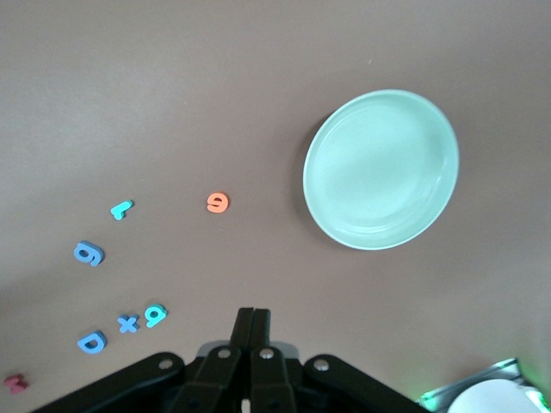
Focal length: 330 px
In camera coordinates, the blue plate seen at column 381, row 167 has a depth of 17 in.
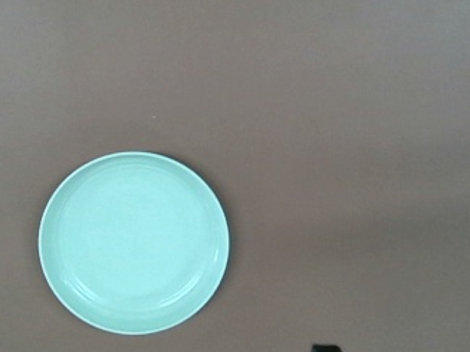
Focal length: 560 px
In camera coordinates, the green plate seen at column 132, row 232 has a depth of 24 in.
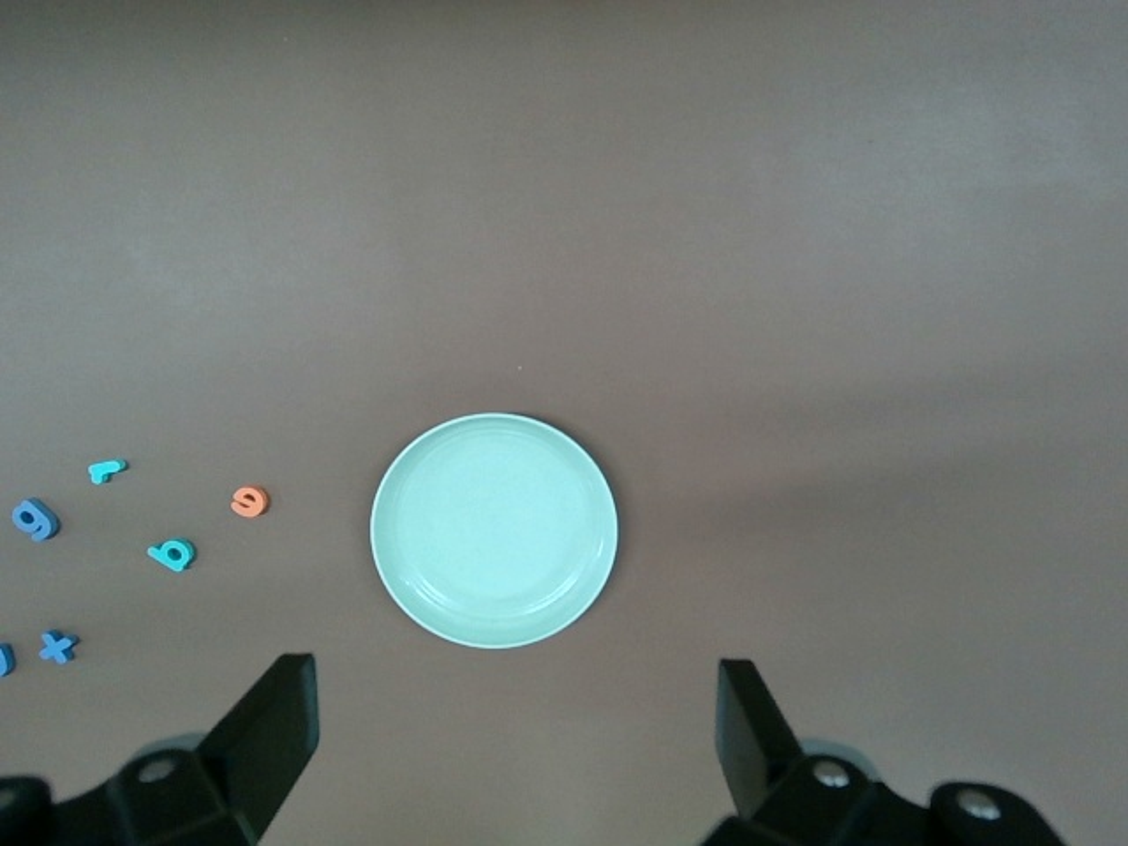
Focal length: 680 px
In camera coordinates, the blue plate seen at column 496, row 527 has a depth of 22 in.
